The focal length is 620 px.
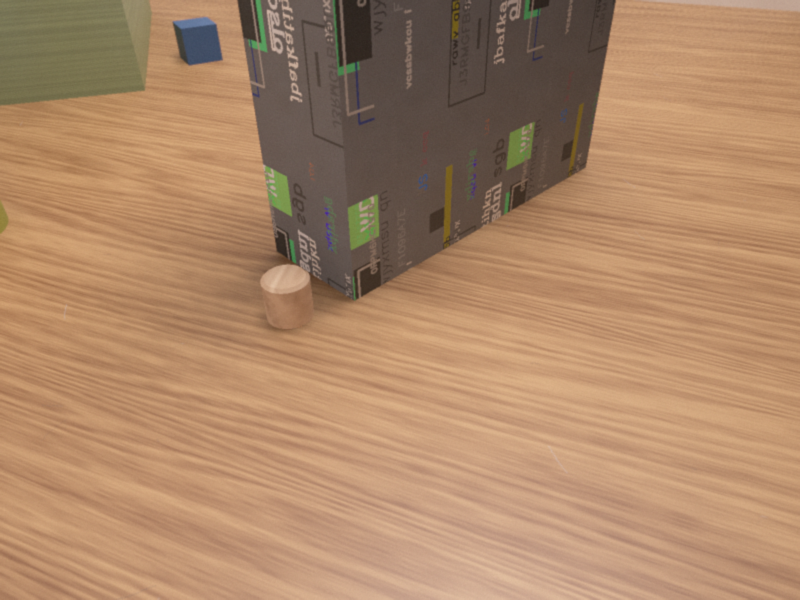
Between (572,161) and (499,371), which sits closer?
(499,371)

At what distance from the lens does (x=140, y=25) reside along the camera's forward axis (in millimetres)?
587

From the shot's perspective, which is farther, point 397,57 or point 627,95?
point 627,95

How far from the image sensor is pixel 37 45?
482 mm

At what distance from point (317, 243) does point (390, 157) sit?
0.05 metres

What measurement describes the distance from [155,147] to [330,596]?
34.9 cm

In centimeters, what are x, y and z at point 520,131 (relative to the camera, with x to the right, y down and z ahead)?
(6.2, -8.7, 32.2)

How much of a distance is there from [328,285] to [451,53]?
11.7 cm

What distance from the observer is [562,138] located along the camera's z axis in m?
0.35

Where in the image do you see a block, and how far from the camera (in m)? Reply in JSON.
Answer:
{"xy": [198, 40], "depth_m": 0.570}

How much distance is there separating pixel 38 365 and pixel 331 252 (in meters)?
0.13

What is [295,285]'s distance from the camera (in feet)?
0.85

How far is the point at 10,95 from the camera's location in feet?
1.63

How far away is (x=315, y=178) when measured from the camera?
0.861ft

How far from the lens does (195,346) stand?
261 millimetres

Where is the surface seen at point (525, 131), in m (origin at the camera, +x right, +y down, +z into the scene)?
(0.066, -0.088, 0.325)

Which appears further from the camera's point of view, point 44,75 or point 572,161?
point 44,75

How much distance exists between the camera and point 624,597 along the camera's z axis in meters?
0.17
